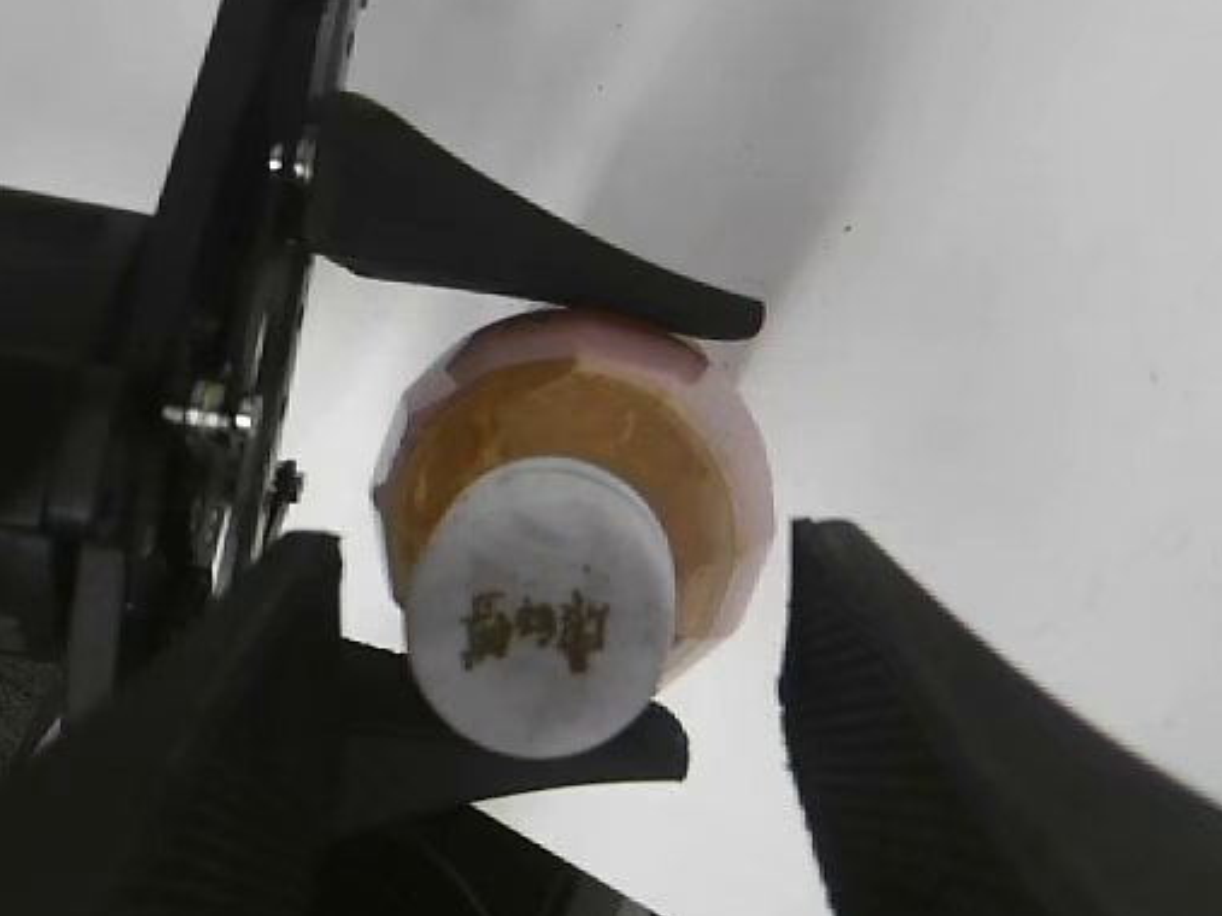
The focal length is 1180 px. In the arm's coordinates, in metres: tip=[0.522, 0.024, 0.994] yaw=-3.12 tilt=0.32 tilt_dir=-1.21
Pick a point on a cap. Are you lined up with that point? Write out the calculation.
Cap: at (536, 608)
Spot straight below the gripper: (570, 596)
Error right in the picture ≈ -0.003 m
Error up in the picture ≈ -0.001 m
Picture right, in the arm's axes = (cos(yaw), sin(yaw)) = (cos(-3.12), sin(-3.12)) = (-1.000, -0.022)
Picture up, in the arm's axes = (-sin(yaw), cos(yaw)) = (0.022, -1.000)
Move = error right × picture right + error up × picture up = -0.003 × (-1.000, -0.022) + (-0.001) × (0.022, -1.000) = (0.003, 0.001) m
Target = tip + move = (0.522, 0.024) + (0.003, 0.001) = (0.525, 0.025) m
Distance to move = √(0.003² + 0.001²) = 0.003 m
Lined up (within 0.02 m)? 0.003 < 0.02, so yes
